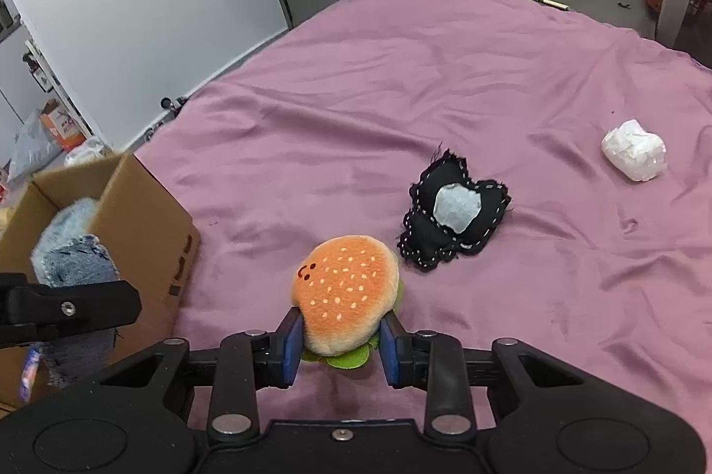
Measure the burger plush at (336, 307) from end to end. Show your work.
Real span ≈ 5.3 cm
Endpoints: (311, 359), (370, 237)
Span in the image = √((370 - 311)² + (359 - 237)²) = 136 px
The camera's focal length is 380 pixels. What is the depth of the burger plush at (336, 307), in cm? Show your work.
Depth = focal length · real span / span in the image = 380 · 5.3 / 136 = 14.8 cm
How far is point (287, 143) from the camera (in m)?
0.311
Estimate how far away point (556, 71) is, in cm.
29.1
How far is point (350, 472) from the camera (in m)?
0.047
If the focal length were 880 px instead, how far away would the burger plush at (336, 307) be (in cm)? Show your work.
Depth = focal length · real span / span in the image = 880 · 5.3 / 136 = 34.3 cm
